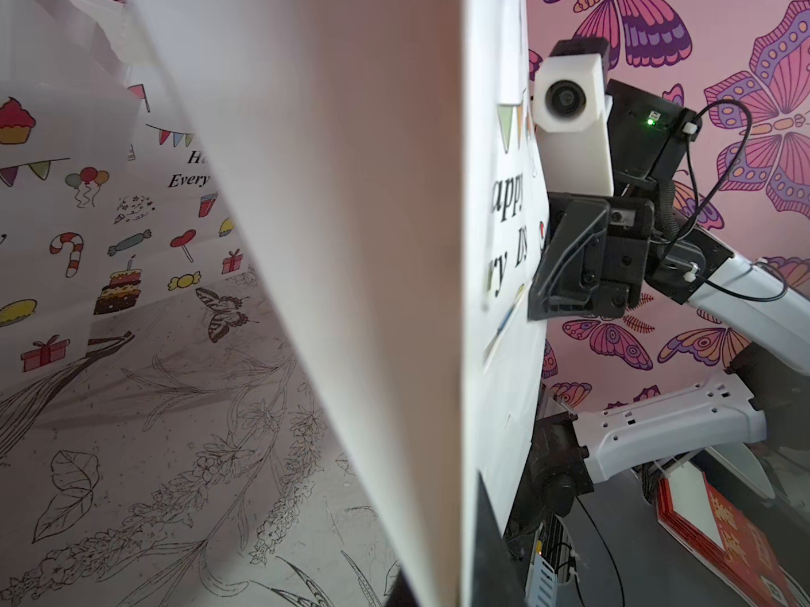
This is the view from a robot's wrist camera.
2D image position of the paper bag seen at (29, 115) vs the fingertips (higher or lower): higher
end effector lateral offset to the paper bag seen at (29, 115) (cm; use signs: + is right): -25
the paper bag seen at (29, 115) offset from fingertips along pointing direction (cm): 18
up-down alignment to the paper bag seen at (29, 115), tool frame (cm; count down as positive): -6
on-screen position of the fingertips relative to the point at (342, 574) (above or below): above
